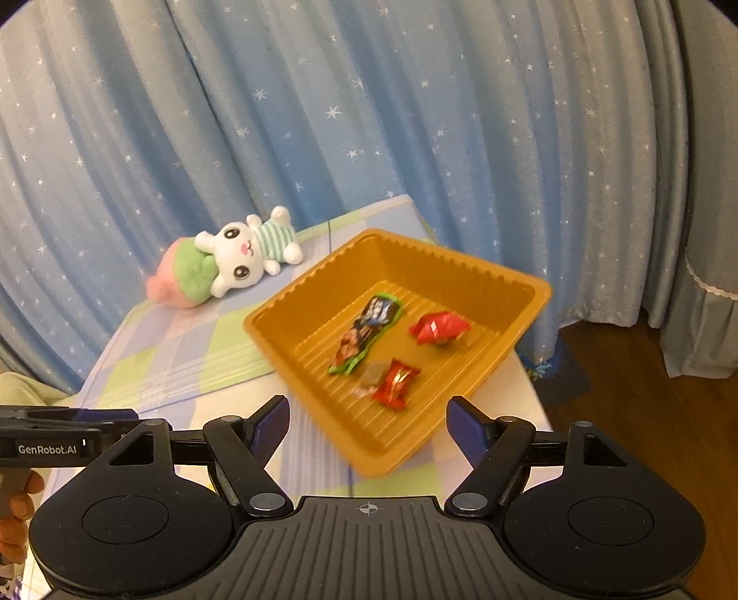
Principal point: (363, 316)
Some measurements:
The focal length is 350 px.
Q1. Give the small red candy's coordinates in the camera frame, in meters, with axes x right, y down, z forward.
A1. (0.025, 0.059, 0.313)

